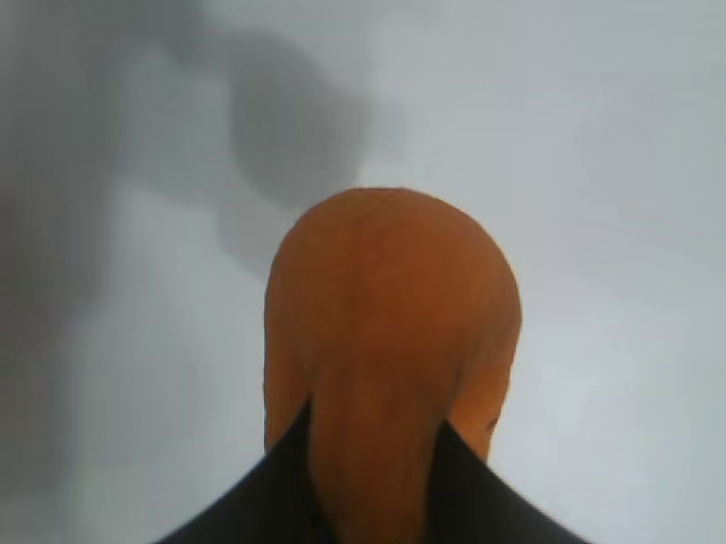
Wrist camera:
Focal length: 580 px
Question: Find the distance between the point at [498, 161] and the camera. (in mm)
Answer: 345 millimetres

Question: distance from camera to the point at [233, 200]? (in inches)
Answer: 13.7 inches

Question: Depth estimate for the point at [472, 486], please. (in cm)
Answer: 7.7 centimetres

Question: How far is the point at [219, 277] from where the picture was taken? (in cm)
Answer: 34.4 centimetres

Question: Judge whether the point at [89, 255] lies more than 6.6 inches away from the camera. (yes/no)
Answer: yes

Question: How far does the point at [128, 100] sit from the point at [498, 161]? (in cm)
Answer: 22.5 centimetres

